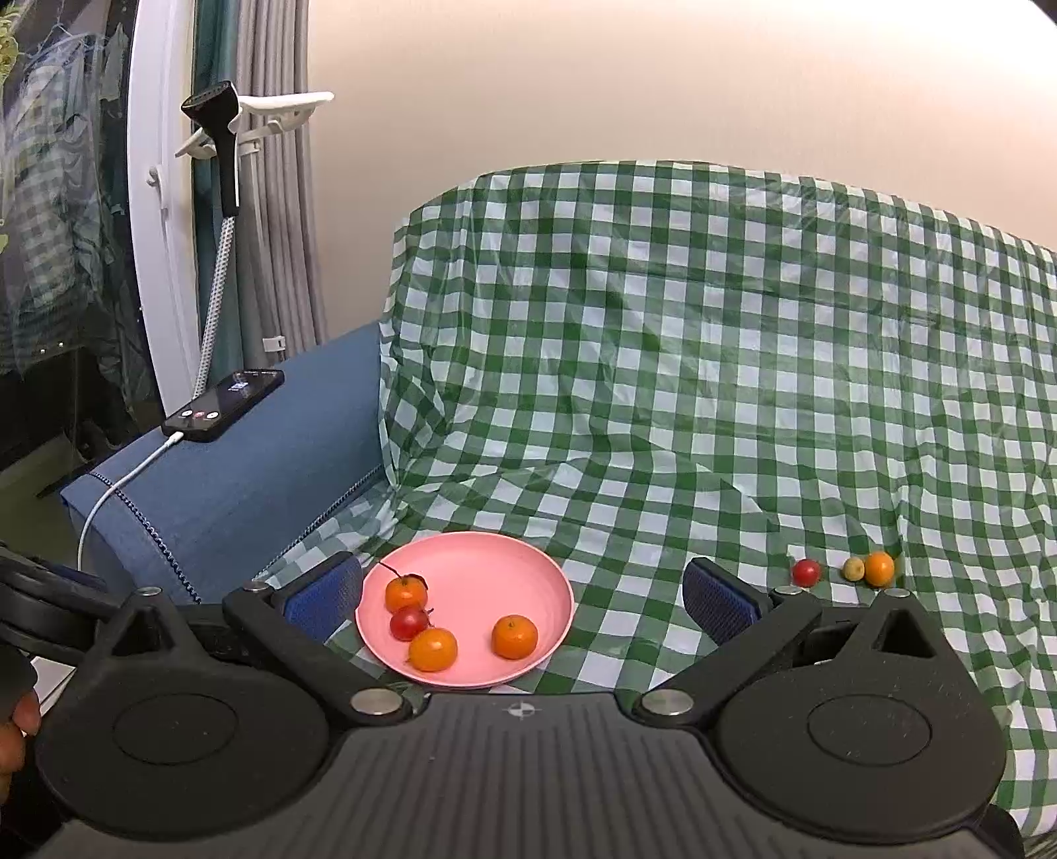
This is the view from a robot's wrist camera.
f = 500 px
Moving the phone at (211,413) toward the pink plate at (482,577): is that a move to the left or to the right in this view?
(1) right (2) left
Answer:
1
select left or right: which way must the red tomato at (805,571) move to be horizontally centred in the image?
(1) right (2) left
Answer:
2
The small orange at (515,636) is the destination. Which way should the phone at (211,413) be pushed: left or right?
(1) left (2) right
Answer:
2
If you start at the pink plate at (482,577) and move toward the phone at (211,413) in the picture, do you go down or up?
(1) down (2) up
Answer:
2
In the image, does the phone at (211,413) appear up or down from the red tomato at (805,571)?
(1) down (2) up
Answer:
2
